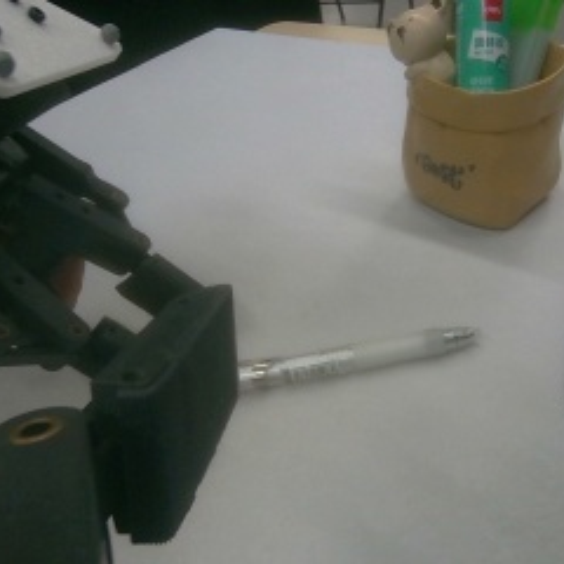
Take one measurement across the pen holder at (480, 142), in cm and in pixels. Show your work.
Real size ≈ 7.4 cm
Edge pixels: (407, 123), (557, 140)
Size in pixels = √((557 - 407)² + (140 - 123)²) = 151 px
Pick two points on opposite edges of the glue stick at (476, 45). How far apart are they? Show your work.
Real size ≈ 2.4 cm
Edge pixels: (457, 45), (508, 45)
Size in pixels = 508 - 457 = 51 px
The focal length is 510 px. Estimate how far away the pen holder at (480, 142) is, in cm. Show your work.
Depth = focal length × real size / size in pixels = 510 × 7.4 / 151 = 25.0 cm
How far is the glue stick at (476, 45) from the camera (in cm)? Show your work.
Depth = focal length × real size / size in pixels = 510 × 2.4 / 51 = 24.0 cm
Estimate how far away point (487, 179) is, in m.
0.251
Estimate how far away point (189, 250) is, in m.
0.301
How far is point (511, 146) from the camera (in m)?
0.239
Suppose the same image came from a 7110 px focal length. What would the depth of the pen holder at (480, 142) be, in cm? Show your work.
Depth = focal length × real size / size in pixels = 7110 × 7.4 / 151 = 348.4 cm
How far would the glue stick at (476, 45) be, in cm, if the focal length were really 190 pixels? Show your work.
Depth = focal length × real size / size in pixels = 190 × 2.4 / 51 = 8.9 cm
